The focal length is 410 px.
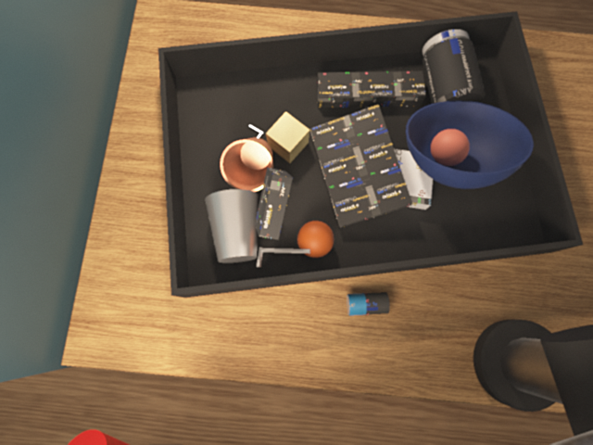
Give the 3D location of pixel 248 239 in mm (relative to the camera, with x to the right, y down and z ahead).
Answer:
(-70, 25, 606)

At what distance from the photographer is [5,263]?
1.663 ft

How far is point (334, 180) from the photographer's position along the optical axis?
0.668m

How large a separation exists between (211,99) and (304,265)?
33.6 centimetres

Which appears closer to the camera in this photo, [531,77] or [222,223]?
[222,223]

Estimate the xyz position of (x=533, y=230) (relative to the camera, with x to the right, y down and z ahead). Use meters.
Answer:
(0.391, 0.013, 0.678)

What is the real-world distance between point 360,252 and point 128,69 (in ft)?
1.734

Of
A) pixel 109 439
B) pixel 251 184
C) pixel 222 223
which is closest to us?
pixel 109 439

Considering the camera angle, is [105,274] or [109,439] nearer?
[109,439]

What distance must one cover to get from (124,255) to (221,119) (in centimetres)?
28.2

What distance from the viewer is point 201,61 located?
703mm

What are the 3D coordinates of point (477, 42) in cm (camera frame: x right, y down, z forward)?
(32.9, -32.7, 74.6)

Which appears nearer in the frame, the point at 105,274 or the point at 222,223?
the point at 222,223

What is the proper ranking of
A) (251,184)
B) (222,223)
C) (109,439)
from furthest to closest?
(251,184) → (222,223) → (109,439)

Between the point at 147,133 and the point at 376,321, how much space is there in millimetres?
498

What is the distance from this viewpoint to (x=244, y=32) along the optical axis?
0.762 meters

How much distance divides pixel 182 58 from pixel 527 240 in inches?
25.48

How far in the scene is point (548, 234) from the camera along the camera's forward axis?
66.4 centimetres

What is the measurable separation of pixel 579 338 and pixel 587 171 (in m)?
0.402

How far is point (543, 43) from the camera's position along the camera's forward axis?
762 millimetres

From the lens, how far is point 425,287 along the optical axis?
659 millimetres

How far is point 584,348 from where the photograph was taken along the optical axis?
0.419 metres

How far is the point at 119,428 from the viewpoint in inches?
46.52
